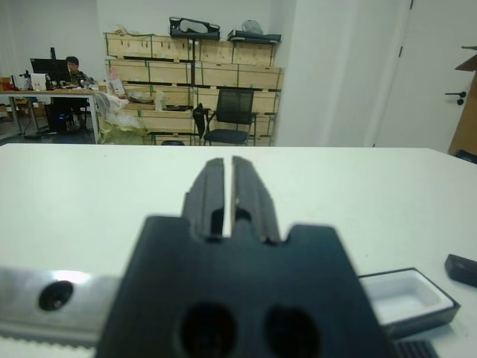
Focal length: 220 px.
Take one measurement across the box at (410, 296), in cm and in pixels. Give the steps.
Real span ≈ 5.5 cm
Edge pixels: (402, 269), (421, 331)
Apparent span = √((421 - 402)² + (331 - 269)²) = 65 px
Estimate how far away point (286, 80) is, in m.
2.089
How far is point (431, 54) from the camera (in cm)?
168.7
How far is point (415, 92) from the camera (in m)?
1.833
